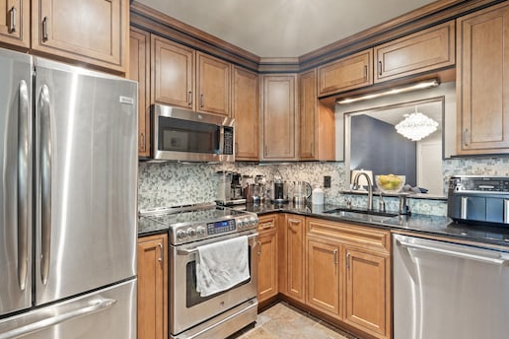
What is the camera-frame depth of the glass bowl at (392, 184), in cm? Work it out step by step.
Edge pixels: (375, 183), (405, 183)
Physical size across the line of sight ≈ 26.4 cm
Size in the image = 405 − 375 = 30 px
Focal length ≈ 280 px
Depth = focal length × physical size ÷ size in the image = 280 × 26.4 ÷ 30 = 246.4 cm
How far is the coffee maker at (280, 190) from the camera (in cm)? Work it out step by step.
Edge pixels: (279, 174), (279, 203)
Physical size across the line of sight ≈ 34.2 cm
Size in the image = 203 − 174 = 29 px
Depth = focal length × physical size ÷ size in the image = 280 × 34.2 ÷ 29 = 330.2 cm
